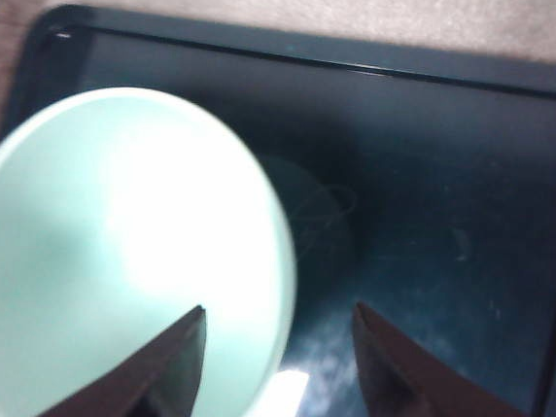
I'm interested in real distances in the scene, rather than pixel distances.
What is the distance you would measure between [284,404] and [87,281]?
3.69 inches

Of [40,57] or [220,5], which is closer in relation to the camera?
[220,5]

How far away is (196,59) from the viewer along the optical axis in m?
0.194

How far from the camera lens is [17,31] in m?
0.229

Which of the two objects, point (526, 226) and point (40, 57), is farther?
point (40, 57)

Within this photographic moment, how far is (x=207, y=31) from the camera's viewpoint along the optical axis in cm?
19.1

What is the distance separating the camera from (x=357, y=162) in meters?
0.170

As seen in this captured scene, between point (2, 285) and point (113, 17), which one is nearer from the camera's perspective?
point (2, 285)

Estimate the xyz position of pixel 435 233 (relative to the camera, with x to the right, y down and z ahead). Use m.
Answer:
(0.057, 0.009, 0.159)

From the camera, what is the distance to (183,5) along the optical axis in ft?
0.658

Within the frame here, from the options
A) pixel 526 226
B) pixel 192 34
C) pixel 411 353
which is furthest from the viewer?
pixel 192 34

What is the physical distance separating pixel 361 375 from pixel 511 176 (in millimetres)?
91

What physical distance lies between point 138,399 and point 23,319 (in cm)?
10.9

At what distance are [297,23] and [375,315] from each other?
128mm

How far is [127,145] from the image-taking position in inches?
6.48

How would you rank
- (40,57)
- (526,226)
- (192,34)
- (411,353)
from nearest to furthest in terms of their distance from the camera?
(411,353)
(526,226)
(192,34)
(40,57)

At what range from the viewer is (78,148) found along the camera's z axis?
16.2 centimetres

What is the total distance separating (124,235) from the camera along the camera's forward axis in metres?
0.187

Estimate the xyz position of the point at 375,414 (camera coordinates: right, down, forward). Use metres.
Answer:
(0.023, 0.048, 0.101)

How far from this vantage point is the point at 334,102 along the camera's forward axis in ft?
0.571

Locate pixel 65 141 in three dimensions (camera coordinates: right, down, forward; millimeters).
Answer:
(-76, -24, 159)

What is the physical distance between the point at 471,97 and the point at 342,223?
0.213ft
